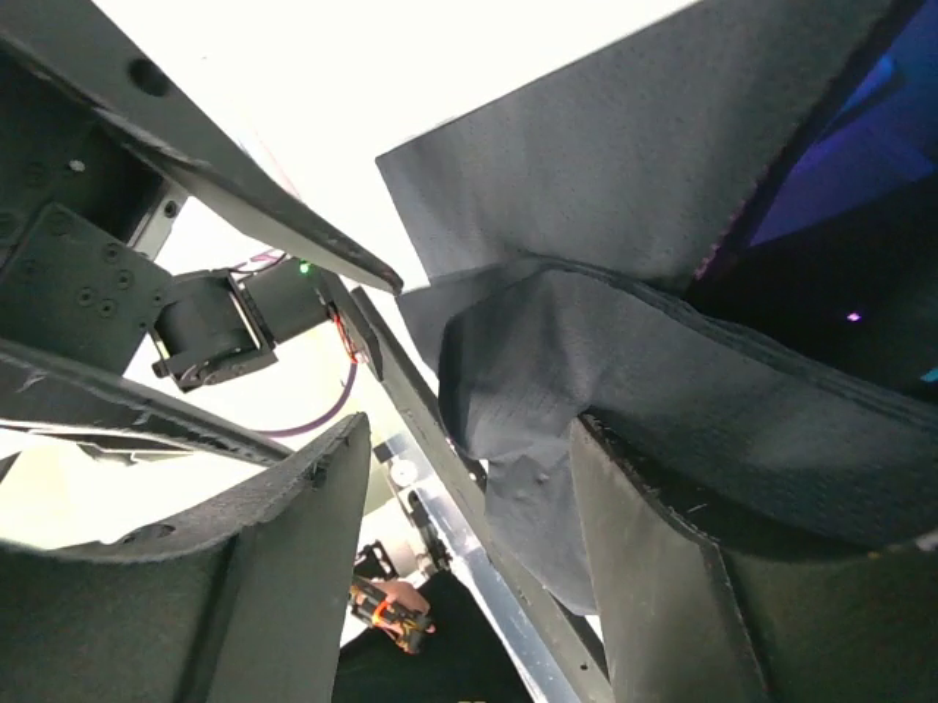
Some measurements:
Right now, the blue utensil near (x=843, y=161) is 10.3 cm from the gripper tips.
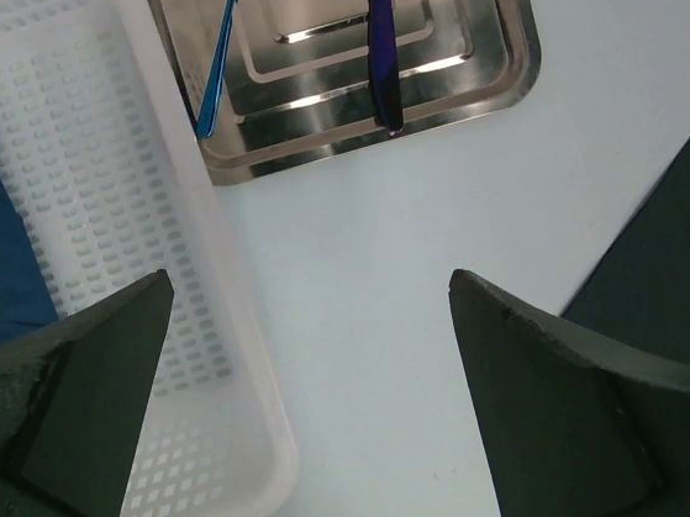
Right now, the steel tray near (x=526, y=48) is 27.5 cm from the gripper tips.
